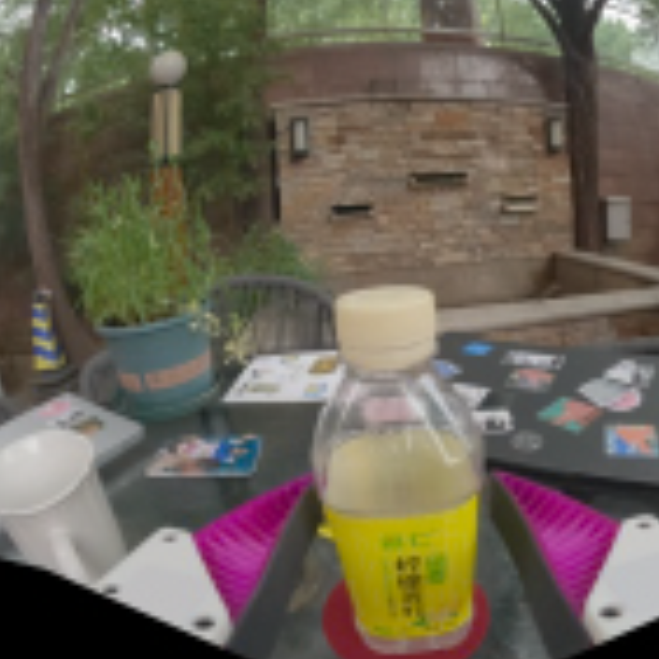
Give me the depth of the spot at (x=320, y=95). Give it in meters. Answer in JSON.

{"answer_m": 2.89}

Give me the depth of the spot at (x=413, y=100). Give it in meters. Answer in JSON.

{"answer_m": 2.89}

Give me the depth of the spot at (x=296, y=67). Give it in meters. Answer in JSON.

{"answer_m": 2.82}

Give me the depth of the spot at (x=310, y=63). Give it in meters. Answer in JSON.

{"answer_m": 2.80}

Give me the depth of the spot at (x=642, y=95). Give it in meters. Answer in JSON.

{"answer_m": 2.71}

